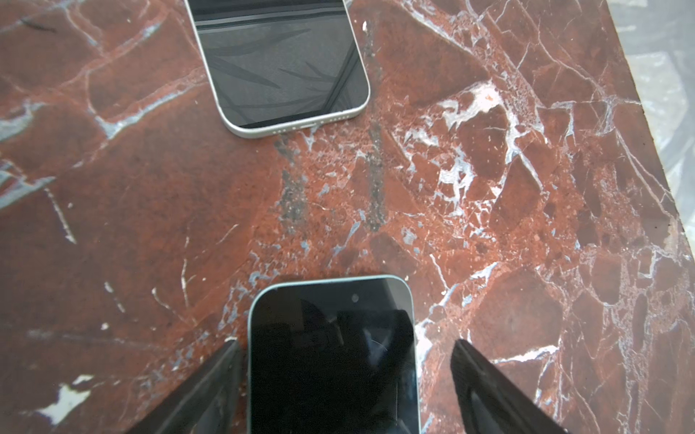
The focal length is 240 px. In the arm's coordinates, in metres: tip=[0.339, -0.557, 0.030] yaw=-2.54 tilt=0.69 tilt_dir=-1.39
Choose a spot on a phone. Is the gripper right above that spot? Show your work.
Phone: pixel (333, 356)
Going straight down, the gripper lands at: (336, 347)
Error right in the picture ~ -0.002 m
Error up in the picture ~ -0.002 m
Picture right, in the arm's axes = (cos(yaw), sin(yaw)) = (cos(-2.54), sin(-2.54)) = (-0.824, -0.566)
Picture up, in the arm's axes = (-sin(yaw), cos(yaw)) = (0.566, -0.824)
Move = error right * picture right + error up * picture up = -0.002 * (-0.824, -0.566) + (-0.002) * (0.566, -0.824) = (0.001, 0.003) m
Target = tip + move = (0.339, -0.557) + (0.001, 0.003) = (0.340, -0.554) m
Distance to move = sqrt(0.001**2 + 0.003**2) = 0.003 m
Lined up (within 0.02 m)? 0.003 < 0.02, so yes
